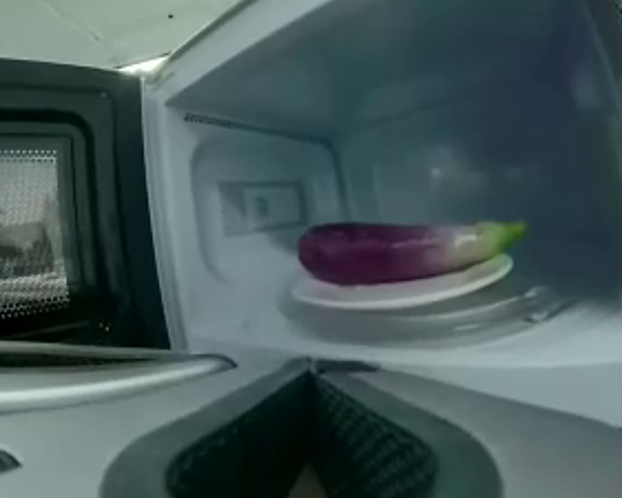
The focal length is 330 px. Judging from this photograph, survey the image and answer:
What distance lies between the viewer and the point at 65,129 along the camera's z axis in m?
0.192

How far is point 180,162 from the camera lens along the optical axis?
24.0 cm

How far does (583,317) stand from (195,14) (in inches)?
162.14

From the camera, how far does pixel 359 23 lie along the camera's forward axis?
0.527ft

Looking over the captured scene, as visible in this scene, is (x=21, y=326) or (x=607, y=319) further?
(x=21, y=326)

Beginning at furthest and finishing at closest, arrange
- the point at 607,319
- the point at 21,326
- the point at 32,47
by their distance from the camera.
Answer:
1. the point at 32,47
2. the point at 21,326
3. the point at 607,319

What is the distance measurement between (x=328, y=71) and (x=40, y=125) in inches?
8.39

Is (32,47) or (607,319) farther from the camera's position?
(32,47)

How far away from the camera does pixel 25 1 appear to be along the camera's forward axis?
2120 mm

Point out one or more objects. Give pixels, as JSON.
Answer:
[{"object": "small white plate", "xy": [408, 291]}]

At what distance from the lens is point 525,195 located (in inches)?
12.08

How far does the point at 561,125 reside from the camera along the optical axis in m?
0.264

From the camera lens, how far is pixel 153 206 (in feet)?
0.756

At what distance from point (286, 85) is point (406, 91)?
15.0 cm

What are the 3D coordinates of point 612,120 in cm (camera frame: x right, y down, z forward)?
(16.5, -6.3, 13.6)

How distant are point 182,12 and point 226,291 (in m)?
3.938

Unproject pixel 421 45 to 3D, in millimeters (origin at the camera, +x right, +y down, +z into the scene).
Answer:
(81, -144, 205)

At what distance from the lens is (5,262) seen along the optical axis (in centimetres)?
17.5
